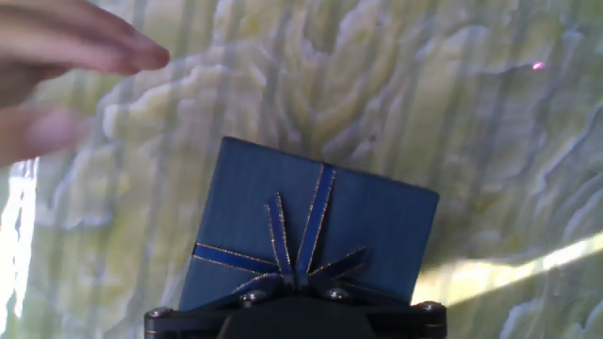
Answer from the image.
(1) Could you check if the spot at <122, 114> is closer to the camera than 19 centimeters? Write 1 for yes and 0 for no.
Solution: 0
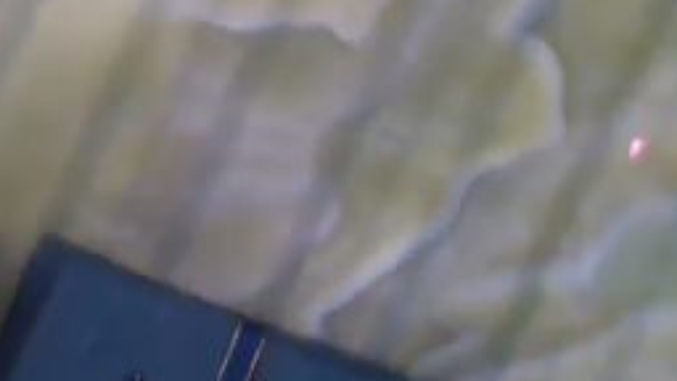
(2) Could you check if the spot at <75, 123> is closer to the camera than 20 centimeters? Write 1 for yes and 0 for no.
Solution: 0
